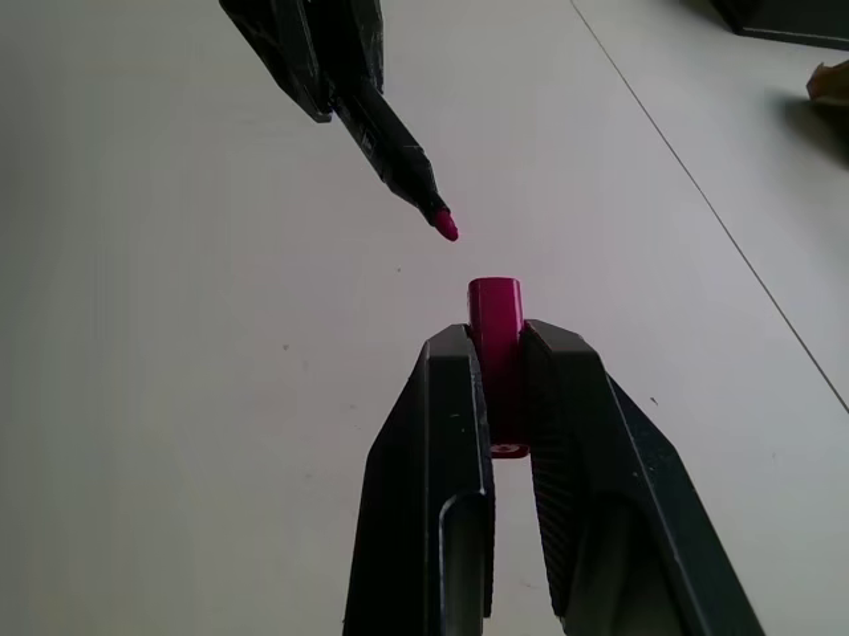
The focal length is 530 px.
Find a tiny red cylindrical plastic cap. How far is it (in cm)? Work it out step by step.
Pixel: (495, 318)
Edges: (494, 276), (505, 458)
Apparent span = sqrt((505 - 494)^2 + (458 - 276)^2) = 182 px
Real span ≈ 3.4 cm
Distance from the camera = focal length * real span / apparent span = 530 * 3.4 / 182 = 9.9 cm
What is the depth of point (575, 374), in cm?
7.3
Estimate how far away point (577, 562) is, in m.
0.062
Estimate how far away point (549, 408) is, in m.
0.074
